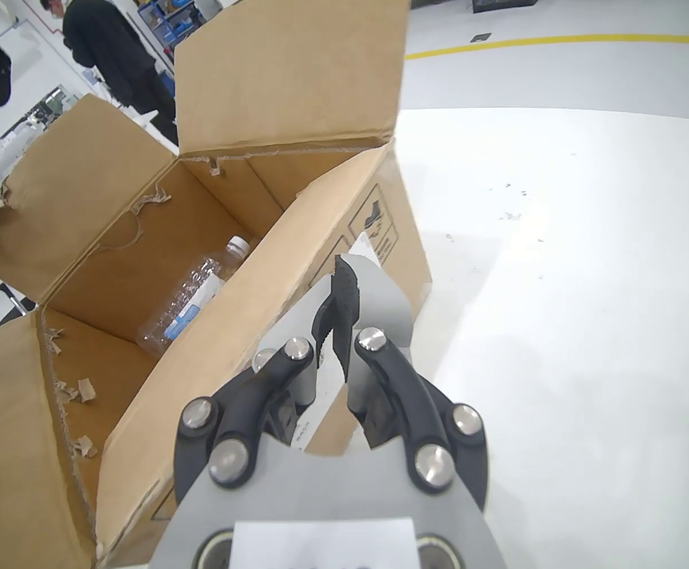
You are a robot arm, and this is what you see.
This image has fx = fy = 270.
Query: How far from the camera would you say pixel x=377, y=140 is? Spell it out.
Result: one hundred fifty-six millimetres
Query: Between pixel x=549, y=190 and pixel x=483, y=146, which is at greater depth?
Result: pixel x=483, y=146
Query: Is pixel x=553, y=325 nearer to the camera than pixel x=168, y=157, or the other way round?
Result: pixel x=553, y=325
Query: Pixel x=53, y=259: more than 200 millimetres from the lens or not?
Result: yes
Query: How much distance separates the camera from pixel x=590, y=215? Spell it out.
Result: two hundred forty millimetres
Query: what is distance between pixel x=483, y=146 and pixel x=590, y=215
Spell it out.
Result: one hundred sixty millimetres
